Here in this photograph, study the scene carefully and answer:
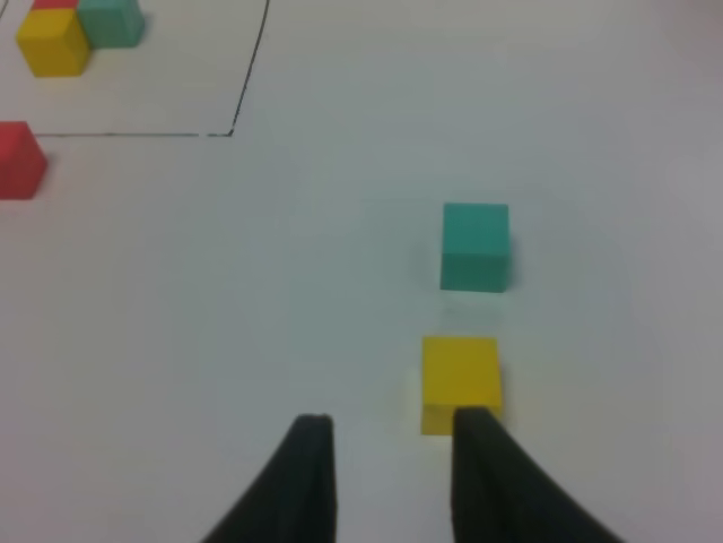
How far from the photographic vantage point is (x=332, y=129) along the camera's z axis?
53.4 cm

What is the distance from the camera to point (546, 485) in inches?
3.58

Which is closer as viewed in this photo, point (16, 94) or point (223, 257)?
point (223, 257)

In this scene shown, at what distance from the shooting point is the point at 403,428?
0.378 metres

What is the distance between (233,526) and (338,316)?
1.123 ft

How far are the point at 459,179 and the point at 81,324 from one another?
270mm

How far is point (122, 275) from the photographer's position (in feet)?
1.482

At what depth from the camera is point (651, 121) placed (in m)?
0.524

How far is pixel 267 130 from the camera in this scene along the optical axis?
536mm

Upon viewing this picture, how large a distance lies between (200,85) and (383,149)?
0.172 metres

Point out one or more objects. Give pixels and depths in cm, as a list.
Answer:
- yellow cube (460,378): 36.1 cm
- teal cube (475,247): 40.9 cm

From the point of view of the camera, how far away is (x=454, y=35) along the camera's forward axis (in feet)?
1.976

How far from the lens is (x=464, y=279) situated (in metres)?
0.426

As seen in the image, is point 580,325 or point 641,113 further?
point 641,113

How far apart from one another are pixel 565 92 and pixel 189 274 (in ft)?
1.065

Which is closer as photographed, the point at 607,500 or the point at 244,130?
the point at 607,500

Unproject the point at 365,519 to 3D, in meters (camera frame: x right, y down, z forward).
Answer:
(0.001, 0.124, 0.348)

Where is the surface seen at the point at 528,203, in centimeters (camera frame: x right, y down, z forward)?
(11.4, -4.8, 47.7)
